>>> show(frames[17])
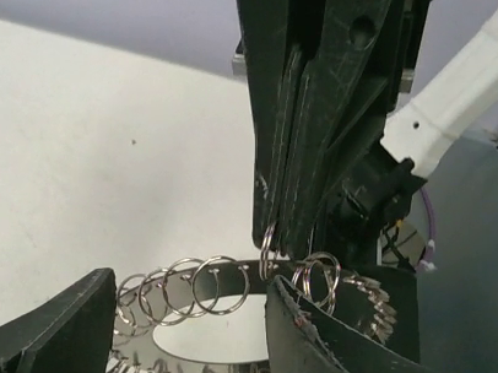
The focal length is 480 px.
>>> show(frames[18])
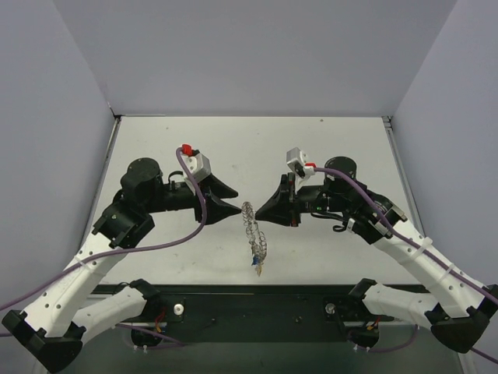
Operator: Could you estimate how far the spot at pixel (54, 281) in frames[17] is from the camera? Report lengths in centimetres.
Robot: Roughly 50.4 cm.
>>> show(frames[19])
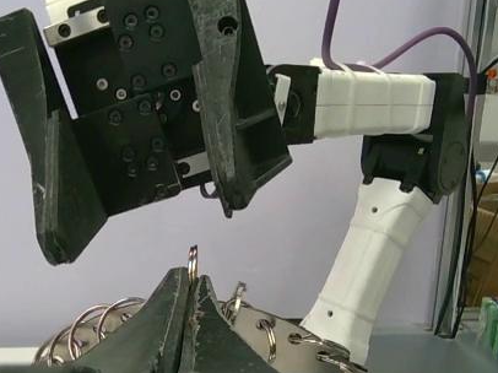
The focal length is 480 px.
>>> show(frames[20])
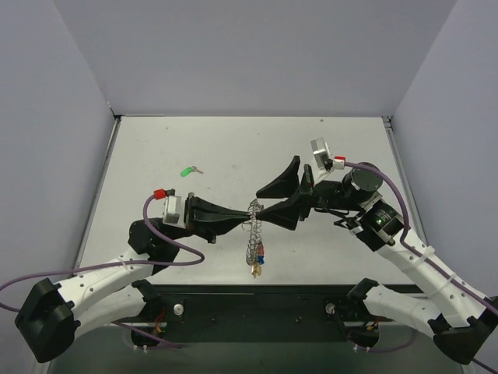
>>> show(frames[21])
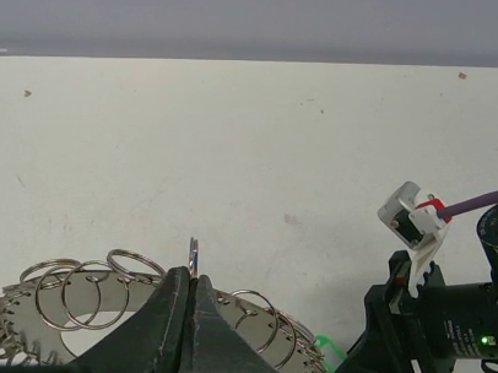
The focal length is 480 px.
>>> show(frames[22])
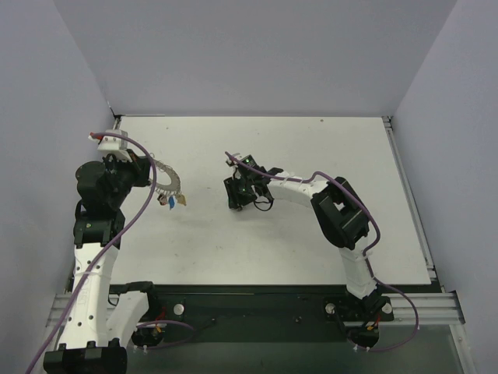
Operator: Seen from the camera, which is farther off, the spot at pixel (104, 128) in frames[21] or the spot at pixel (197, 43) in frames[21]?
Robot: I think the spot at pixel (197, 43) in frames[21].
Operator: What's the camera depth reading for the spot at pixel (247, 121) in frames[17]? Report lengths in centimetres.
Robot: The camera is 73.9 cm from the spot at pixel (247, 121) in frames[17].
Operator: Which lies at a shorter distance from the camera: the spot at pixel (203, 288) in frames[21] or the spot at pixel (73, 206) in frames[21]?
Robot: The closer one is the spot at pixel (203, 288) in frames[21].
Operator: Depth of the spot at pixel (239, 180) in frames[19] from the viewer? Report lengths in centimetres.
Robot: Somewhere near 17.9 cm.
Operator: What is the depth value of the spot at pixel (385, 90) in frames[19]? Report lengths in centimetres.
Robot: About 44.5 cm from the camera.
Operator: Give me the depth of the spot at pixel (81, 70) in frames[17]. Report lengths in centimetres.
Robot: 73.6 cm or so.
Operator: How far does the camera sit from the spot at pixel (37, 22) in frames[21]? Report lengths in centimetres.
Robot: I'd estimate 57.8 cm.
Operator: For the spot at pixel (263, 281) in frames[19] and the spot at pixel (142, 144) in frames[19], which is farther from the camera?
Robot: The spot at pixel (263, 281) in frames[19] is the farther one.
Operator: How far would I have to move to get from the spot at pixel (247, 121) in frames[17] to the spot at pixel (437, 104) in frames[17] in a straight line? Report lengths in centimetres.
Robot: They're about 31.3 cm apart.
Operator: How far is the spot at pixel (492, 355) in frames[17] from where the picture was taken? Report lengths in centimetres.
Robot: Estimated at 56.6 cm.
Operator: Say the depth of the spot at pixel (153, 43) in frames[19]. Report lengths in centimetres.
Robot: I'd say 21.8 cm.
